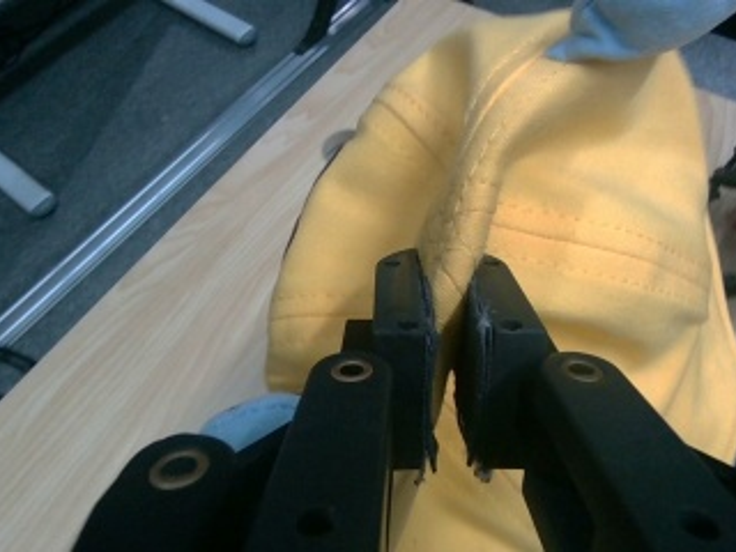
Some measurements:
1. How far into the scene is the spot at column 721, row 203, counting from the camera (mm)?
427 millimetres
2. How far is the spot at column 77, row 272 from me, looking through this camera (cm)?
120.2 centimetres
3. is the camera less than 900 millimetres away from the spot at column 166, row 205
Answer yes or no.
no
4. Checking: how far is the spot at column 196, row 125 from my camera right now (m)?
1.379 metres
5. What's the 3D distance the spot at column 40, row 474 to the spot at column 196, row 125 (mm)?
1161 millimetres
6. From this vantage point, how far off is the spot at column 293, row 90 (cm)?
140.0 centimetres
